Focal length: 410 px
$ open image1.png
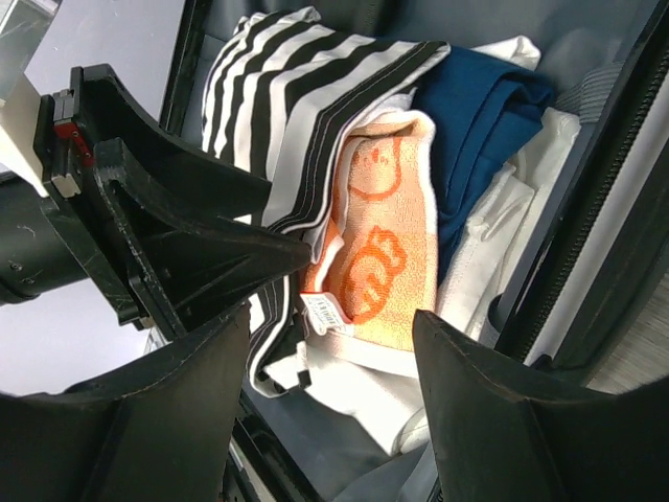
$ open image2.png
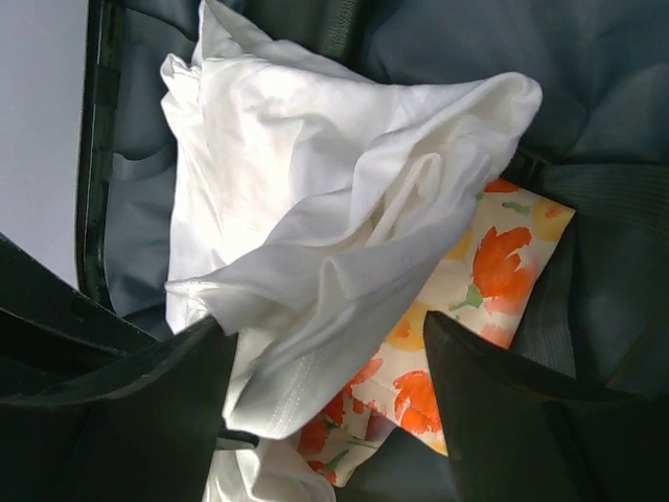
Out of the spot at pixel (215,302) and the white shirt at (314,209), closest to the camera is the spot at pixel (215,302).
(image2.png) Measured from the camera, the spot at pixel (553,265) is 18.3 cm away.
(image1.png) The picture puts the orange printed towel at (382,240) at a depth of 23.3 cm.
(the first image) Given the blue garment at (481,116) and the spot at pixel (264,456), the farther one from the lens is the spot at pixel (264,456).
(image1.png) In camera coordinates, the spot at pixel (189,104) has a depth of 39.9 cm.
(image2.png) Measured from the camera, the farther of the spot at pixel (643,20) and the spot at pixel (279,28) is the spot at pixel (279,28).
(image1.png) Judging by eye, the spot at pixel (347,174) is 23.5 cm from the camera.
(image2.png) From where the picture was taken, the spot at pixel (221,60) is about 24.0 cm away.
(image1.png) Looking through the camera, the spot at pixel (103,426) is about 6.1 cm away.
